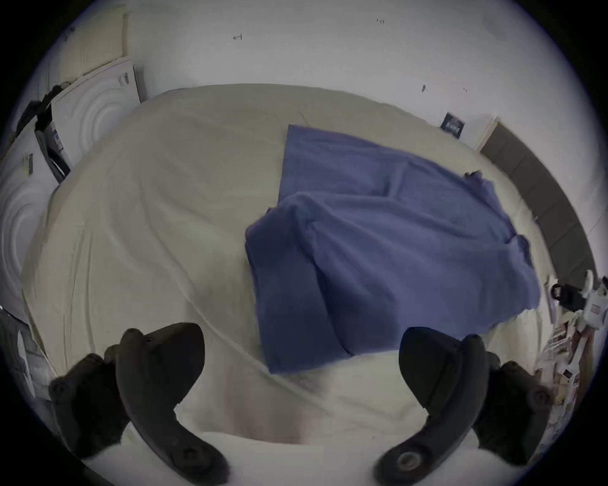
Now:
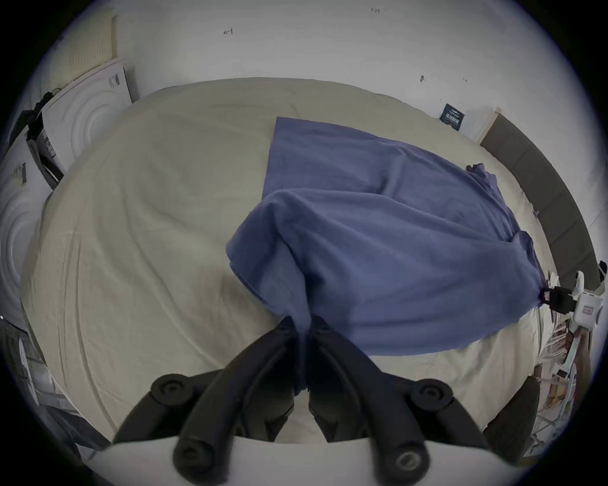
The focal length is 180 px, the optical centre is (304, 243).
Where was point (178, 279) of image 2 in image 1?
[199, 268]
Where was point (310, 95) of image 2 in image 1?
[317, 103]
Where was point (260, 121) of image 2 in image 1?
[271, 126]
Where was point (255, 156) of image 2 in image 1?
[269, 160]
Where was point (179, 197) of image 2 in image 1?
[199, 194]
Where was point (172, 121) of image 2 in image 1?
[185, 122]
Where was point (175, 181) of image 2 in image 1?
[193, 179]
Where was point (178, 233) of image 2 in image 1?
[199, 226]
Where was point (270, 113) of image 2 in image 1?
[282, 120]
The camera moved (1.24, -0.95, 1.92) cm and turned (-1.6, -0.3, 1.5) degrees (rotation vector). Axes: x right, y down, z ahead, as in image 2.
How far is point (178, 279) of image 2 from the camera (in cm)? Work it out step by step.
Match in image 1: (199, 268)
Lens distortion: too large to triangulate
Estimated depth ≈ 12.5 cm
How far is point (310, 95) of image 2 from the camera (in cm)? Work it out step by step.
Match in image 1: (317, 103)
Lens distortion: too large to triangulate
Estimated depth ≈ 38.3 cm
